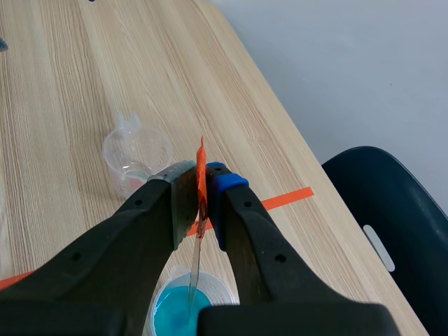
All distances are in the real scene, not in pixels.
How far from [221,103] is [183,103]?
8.9 centimetres

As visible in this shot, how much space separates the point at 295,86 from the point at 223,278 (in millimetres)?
787

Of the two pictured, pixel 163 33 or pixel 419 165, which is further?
pixel 419 165

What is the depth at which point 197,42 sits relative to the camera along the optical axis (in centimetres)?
70.2

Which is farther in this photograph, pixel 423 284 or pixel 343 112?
pixel 343 112

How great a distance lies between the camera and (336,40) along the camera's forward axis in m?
0.84

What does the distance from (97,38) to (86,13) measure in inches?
3.41

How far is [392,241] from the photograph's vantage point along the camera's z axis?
0.59 m

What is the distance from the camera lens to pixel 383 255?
0.60 metres

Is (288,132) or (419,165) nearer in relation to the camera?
(288,132)

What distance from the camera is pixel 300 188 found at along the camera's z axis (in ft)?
1.83

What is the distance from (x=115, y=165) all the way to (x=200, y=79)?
0.30 metres

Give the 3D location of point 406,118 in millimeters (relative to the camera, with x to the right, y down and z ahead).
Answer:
(642, -172, 976)

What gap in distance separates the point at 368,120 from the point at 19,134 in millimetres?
1050

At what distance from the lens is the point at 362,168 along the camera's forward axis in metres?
0.62

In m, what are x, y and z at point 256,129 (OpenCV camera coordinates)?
(0.061, -0.082, 0.605)

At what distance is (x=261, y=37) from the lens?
35.03 inches

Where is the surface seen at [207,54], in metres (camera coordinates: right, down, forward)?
(-0.052, -0.282, 0.689)

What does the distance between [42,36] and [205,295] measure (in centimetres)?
58.5

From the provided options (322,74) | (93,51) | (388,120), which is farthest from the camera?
(388,120)

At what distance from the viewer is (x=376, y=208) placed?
0.61 meters

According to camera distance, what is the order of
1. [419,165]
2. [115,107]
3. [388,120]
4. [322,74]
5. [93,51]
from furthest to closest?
[419,165], [388,120], [322,74], [93,51], [115,107]

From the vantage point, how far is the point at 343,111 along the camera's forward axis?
102.3 centimetres
